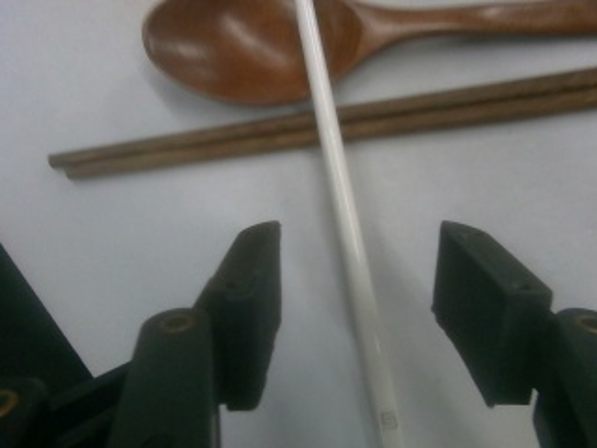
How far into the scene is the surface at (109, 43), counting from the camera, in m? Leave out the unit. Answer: 0.142
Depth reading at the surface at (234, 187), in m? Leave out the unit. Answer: 0.136
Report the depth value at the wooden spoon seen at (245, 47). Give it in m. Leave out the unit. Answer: 0.121
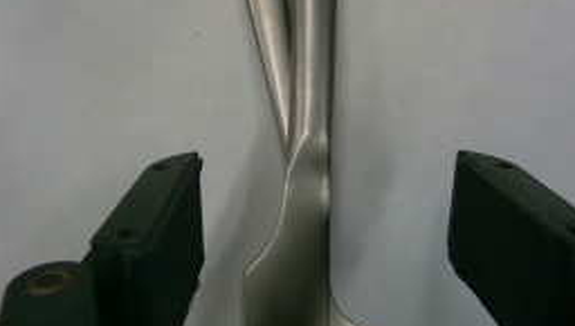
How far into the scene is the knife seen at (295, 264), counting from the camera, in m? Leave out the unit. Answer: 0.116
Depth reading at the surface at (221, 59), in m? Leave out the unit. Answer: 0.134
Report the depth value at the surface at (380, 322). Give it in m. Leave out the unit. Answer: 0.130
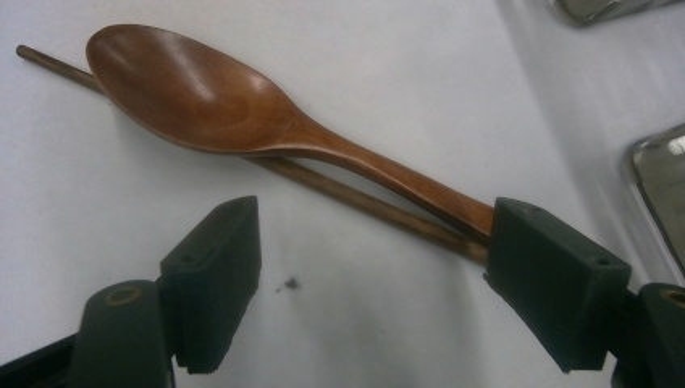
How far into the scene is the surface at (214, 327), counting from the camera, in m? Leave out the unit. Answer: 0.067
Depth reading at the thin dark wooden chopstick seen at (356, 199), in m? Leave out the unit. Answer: 0.122
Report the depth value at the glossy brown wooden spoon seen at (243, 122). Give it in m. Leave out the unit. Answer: 0.111
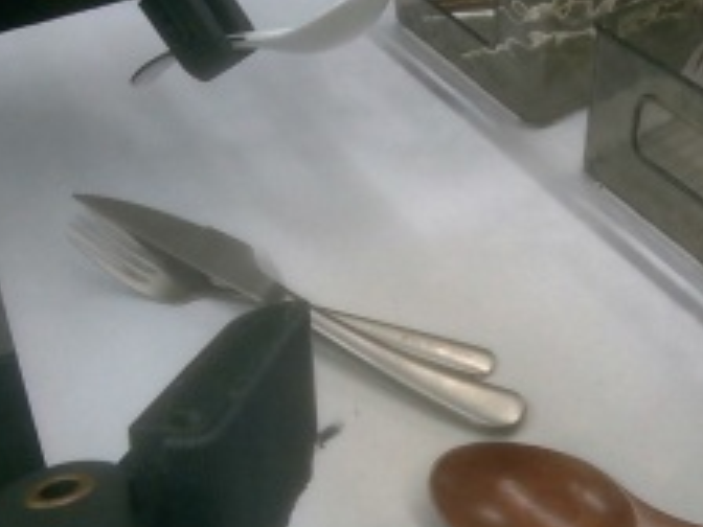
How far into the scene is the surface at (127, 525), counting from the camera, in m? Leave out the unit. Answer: 0.063
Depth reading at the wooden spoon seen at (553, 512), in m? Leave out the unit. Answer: 0.196
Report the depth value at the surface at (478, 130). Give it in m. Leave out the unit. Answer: 0.362
